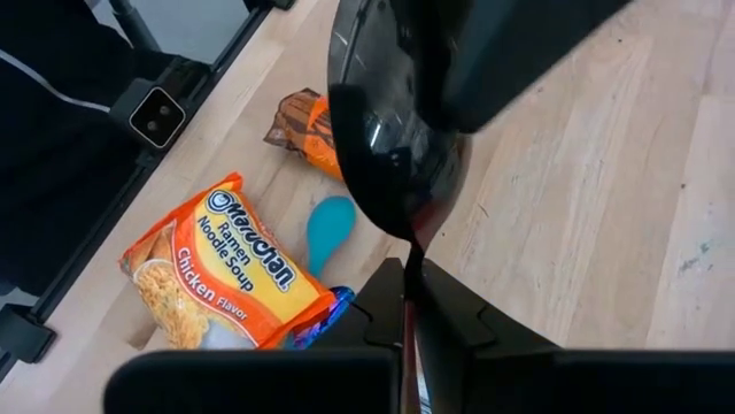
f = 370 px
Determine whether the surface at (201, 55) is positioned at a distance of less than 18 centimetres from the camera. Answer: No
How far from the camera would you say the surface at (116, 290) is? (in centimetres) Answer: 30.6 centimetres
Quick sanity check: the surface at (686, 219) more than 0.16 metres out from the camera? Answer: Yes
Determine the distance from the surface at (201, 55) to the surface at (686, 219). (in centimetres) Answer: 48.4 centimetres
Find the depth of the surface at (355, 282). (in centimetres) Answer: 28.7 centimetres
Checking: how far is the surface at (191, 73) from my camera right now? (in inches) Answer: 14.2 inches
